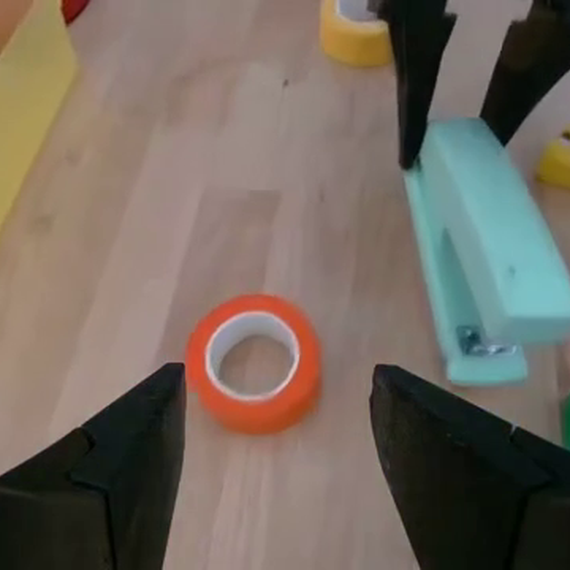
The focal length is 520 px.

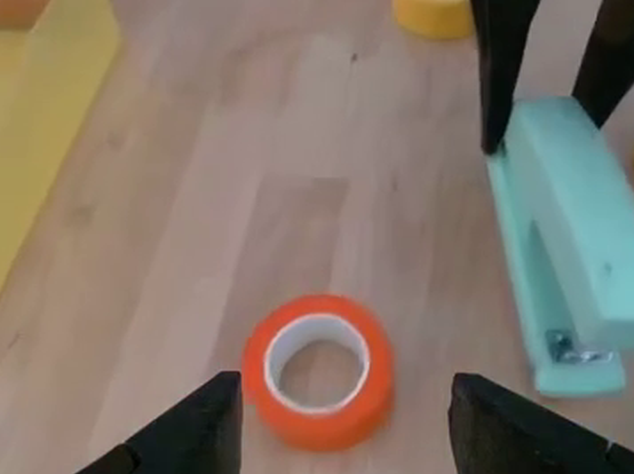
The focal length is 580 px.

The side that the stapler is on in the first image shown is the right.
